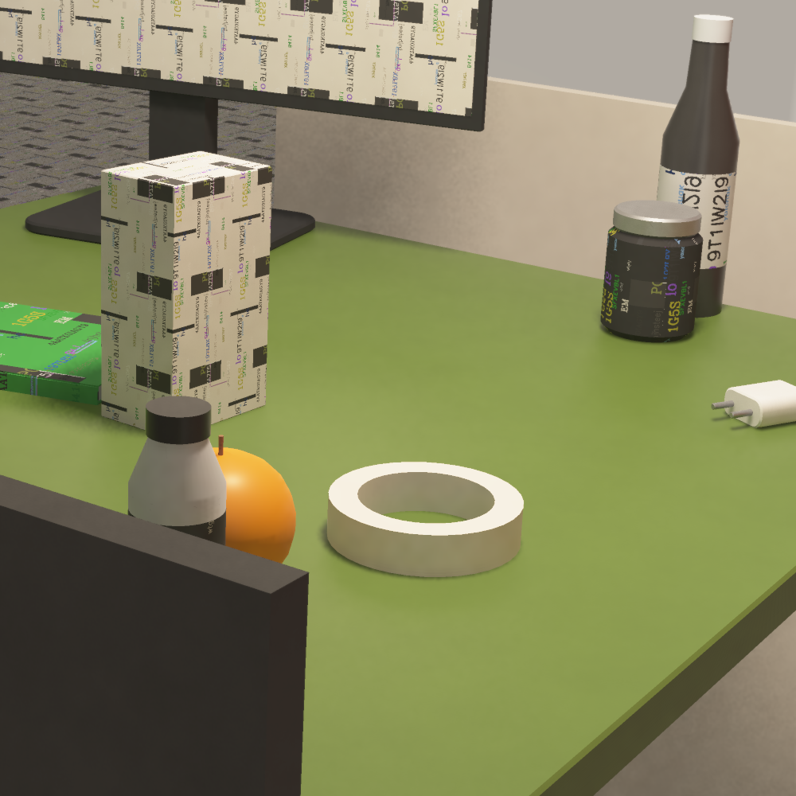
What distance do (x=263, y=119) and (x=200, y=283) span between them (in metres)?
5.281

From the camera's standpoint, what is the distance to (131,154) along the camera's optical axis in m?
5.739

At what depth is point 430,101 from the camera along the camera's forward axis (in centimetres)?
155.9

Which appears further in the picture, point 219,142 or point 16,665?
point 219,142

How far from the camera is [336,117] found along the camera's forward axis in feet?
6.693

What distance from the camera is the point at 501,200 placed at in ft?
6.414

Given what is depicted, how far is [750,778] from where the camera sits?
1.966 metres

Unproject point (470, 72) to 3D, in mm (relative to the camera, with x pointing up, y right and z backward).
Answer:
(264, 58, -1539)

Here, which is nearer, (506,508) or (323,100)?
(506,508)

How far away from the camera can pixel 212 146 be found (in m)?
1.676

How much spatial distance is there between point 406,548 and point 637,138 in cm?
94.6

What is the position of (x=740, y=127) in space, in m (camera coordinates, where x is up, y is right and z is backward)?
(0.255, 0.324, -1.794)

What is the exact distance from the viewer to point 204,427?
0.865 metres

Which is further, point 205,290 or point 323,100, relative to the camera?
point 323,100

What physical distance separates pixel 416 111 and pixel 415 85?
0.071ft

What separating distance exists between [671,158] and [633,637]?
24.25 inches

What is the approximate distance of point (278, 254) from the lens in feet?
5.328
